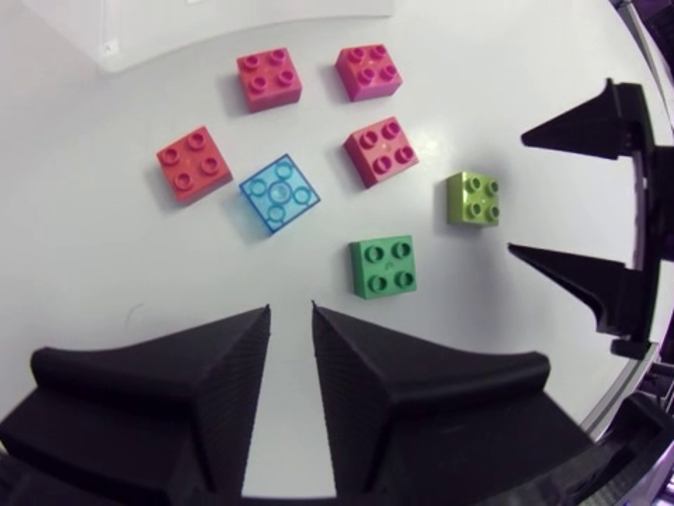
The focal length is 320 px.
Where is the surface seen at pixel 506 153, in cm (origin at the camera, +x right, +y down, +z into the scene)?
(13.7, -7.4, 21.8)

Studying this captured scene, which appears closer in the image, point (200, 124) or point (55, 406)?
point (55, 406)

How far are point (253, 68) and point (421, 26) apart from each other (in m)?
0.152

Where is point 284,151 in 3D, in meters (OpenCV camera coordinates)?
(-0.030, -0.060, 0.179)

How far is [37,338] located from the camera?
0.140m

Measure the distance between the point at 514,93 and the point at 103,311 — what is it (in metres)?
0.356

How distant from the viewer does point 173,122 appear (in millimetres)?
164

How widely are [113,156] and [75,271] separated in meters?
0.078

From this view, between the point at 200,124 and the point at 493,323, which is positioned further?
the point at 493,323

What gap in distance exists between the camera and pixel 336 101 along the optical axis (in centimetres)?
18.7

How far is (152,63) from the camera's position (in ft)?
0.520

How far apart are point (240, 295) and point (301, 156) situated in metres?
0.089

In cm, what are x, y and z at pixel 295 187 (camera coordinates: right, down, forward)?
(-2.1, -3.4, 16.2)

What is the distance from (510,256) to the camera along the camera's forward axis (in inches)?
8.55

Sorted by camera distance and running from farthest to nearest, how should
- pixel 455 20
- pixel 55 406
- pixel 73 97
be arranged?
1. pixel 455 20
2. pixel 73 97
3. pixel 55 406

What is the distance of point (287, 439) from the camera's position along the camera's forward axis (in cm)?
17.9

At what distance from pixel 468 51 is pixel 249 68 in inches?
7.36

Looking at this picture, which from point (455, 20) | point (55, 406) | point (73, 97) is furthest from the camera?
point (455, 20)

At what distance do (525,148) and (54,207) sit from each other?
0.357 m

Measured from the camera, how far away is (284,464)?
0.179 meters

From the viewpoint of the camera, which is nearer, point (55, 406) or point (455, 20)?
point (55, 406)

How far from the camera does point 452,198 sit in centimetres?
19.7

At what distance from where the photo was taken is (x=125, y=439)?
34 millimetres
